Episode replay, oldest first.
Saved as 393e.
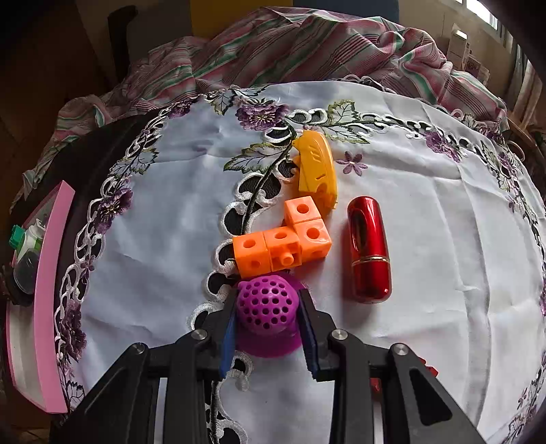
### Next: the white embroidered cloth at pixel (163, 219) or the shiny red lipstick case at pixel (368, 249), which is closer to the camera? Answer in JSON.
{"estimate": "shiny red lipstick case"}

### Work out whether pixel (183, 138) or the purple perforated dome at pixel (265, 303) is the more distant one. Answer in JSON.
{"estimate": "pixel (183, 138)"}

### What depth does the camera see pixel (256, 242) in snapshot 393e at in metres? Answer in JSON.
{"estimate_m": 0.128}

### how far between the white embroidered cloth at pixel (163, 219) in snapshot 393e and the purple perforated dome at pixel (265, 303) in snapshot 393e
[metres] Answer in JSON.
{"estimate_m": 0.119}

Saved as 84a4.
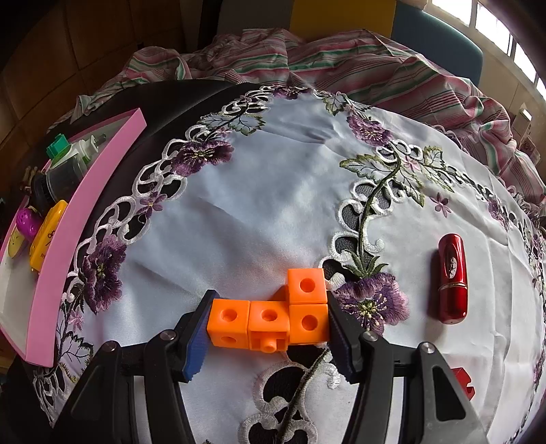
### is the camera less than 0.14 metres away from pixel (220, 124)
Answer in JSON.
{"estimate": false}

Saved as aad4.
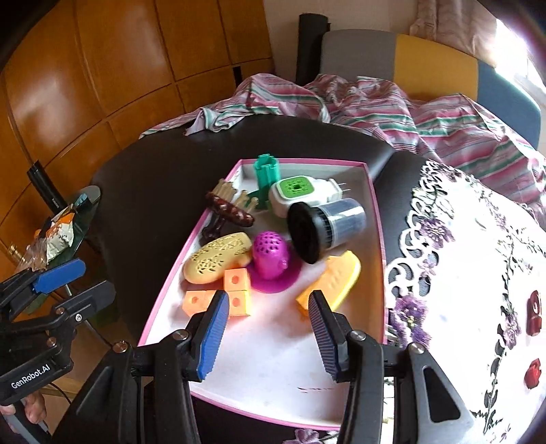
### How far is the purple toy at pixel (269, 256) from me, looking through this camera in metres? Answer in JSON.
{"estimate_m": 0.175}

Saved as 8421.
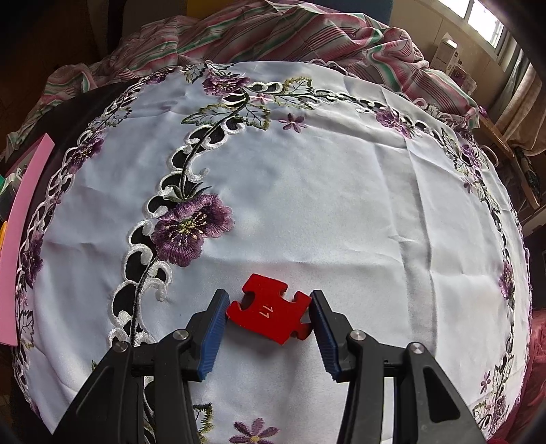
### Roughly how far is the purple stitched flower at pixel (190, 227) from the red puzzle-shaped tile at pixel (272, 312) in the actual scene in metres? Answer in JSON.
{"estimate_m": 0.081}

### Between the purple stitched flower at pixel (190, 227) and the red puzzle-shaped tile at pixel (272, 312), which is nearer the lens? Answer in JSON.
{"estimate": "red puzzle-shaped tile"}

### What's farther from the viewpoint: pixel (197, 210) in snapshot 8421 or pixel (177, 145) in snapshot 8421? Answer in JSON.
{"estimate": "pixel (177, 145) in snapshot 8421"}

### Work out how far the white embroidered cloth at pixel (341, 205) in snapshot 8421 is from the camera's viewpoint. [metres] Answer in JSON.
{"estimate_m": 0.158}

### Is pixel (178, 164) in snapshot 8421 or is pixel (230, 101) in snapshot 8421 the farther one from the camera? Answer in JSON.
{"estimate": "pixel (230, 101) in snapshot 8421"}

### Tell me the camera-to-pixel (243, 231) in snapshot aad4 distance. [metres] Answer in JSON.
{"estimate_m": 0.244}

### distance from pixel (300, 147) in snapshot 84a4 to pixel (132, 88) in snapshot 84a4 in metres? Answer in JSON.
{"estimate_m": 0.568}

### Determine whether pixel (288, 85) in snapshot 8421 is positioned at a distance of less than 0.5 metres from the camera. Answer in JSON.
{"estimate": true}

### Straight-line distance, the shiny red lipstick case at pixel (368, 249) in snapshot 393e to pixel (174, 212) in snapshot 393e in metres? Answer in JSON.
{"estimate_m": 0.153}

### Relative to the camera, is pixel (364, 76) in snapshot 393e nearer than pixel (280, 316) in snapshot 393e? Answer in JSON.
{"estimate": false}

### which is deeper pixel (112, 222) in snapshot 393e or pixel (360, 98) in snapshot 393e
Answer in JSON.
{"estimate": "pixel (360, 98) in snapshot 393e"}

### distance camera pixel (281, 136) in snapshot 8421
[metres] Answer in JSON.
{"estimate_m": 0.183}

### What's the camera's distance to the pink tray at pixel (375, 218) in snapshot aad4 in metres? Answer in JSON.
{"estimate_m": 0.194}

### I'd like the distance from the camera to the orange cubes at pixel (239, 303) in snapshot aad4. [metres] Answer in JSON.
{"estimate_m": 0.167}

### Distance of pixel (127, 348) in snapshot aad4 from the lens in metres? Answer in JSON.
{"estimate_m": 0.061}

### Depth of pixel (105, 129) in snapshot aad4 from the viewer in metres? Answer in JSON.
{"estimate_m": 0.608}

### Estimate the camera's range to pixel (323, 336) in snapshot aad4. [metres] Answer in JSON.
{"estimate_m": 0.085}

